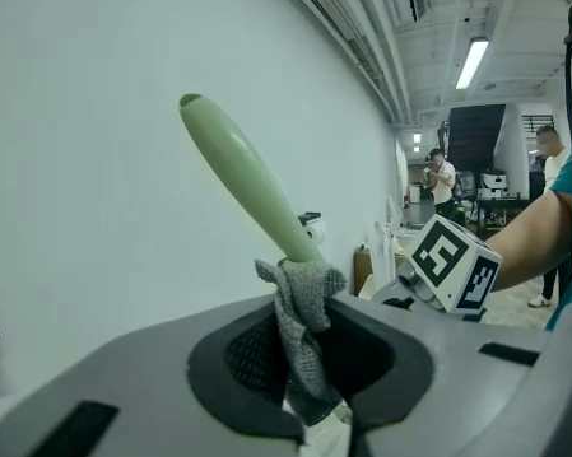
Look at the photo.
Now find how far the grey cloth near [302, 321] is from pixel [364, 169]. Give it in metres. 2.103 metres.
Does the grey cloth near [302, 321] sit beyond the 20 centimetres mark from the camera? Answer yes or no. No.
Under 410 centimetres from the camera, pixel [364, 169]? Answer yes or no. Yes.
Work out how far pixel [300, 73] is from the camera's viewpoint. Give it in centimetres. 88.6 centimetres.
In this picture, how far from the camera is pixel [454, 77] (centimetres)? 177.0 centimetres.
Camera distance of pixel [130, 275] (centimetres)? 40.9 centimetres.
